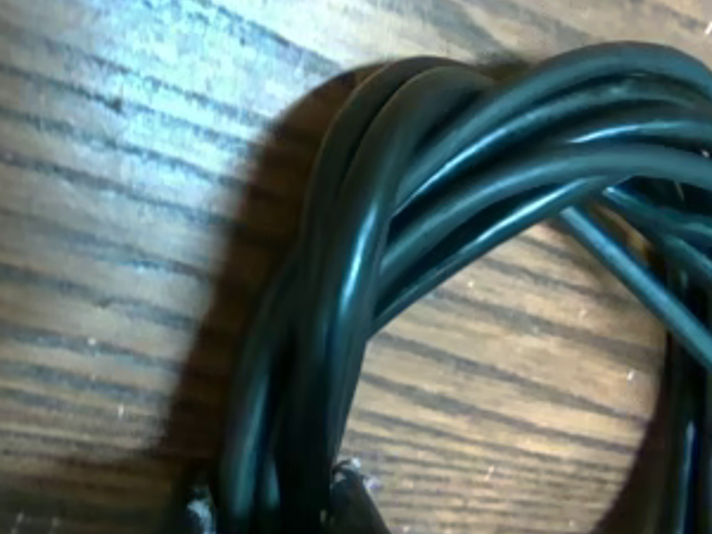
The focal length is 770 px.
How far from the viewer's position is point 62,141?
0.083 metres

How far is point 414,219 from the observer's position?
3.56 inches

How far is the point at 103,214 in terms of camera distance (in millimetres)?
87

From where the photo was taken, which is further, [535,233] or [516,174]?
[535,233]

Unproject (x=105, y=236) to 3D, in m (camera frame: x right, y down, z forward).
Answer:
(-0.029, -0.004, 0.087)

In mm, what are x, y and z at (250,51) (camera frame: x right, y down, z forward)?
(-13, -26, 91)

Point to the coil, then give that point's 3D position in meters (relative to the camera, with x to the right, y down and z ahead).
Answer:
[523,138], at (0.020, -0.016, 0.096)

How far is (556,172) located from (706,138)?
0.026 m

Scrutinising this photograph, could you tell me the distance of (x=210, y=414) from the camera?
97mm

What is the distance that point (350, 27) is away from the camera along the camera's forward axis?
0.316ft

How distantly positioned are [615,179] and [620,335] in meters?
0.036

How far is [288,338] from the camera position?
3.52 inches

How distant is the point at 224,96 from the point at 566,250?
0.188 ft

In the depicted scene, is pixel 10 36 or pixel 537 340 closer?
pixel 10 36

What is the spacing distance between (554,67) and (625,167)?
15 mm

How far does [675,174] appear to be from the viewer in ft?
0.337

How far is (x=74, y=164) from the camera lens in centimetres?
8.4

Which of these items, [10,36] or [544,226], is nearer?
[10,36]
